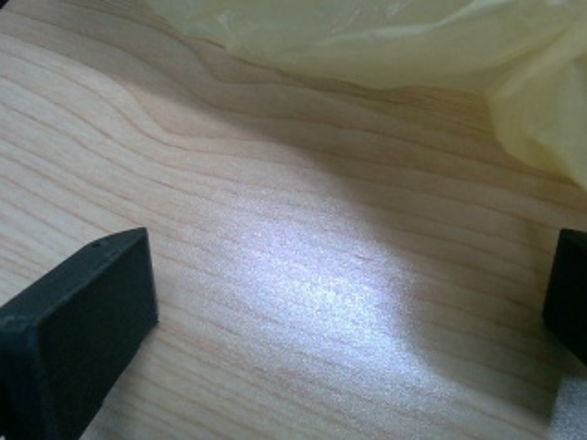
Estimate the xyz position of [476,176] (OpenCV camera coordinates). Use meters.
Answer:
(0.053, -0.012, 0.112)

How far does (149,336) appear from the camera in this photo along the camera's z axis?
0.097 meters

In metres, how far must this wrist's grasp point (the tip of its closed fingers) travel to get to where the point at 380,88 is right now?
0.052

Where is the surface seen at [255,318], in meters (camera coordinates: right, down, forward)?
(-0.009, 0.024, 0.098)

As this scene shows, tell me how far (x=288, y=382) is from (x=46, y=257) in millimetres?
71

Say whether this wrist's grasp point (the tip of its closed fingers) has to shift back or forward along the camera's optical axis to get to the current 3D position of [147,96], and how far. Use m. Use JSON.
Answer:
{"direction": "forward", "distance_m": 0.019}

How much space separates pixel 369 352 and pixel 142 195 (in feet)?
0.246

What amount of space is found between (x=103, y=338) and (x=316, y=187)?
2.59 inches

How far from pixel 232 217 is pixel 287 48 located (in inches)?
1.80

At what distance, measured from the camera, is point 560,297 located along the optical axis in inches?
3.06

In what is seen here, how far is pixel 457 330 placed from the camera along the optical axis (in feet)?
0.308

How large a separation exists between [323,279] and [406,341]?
0.081 ft

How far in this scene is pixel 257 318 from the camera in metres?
0.098

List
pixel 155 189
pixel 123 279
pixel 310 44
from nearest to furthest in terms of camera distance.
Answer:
pixel 123 279, pixel 310 44, pixel 155 189

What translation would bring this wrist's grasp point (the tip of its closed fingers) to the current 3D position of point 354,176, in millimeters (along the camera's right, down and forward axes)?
(3, -19, 2)

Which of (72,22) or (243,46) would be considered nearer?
(243,46)

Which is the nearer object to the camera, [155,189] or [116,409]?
[116,409]

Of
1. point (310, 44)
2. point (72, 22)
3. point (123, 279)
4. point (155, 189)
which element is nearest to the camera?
point (123, 279)

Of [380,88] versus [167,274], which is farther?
[380,88]

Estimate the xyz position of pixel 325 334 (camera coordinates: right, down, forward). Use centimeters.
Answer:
(0.8, 2.7, 9.5)

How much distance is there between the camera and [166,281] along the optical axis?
10.3cm

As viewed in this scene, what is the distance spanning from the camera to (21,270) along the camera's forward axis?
0.107m

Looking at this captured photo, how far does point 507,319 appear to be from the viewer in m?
0.095

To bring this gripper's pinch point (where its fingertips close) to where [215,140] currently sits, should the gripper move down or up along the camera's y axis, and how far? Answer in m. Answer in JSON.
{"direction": "up", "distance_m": 0.031}

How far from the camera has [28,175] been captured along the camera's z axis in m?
0.120

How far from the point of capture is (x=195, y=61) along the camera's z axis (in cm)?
13.7
